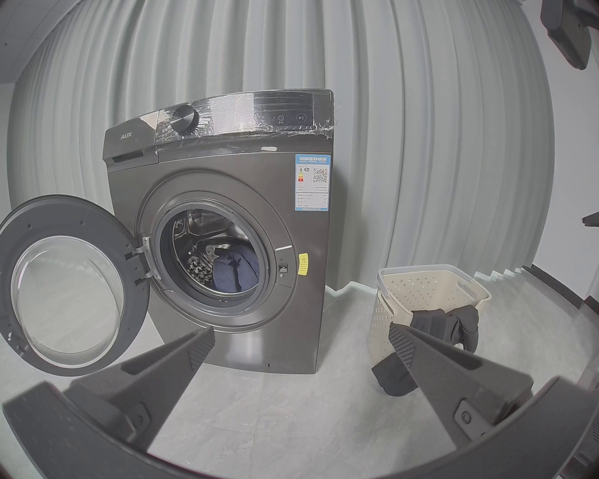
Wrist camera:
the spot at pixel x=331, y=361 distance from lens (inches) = 25.9
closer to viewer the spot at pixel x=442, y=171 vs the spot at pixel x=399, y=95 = spot at pixel x=399, y=95
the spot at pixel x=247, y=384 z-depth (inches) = 21.9
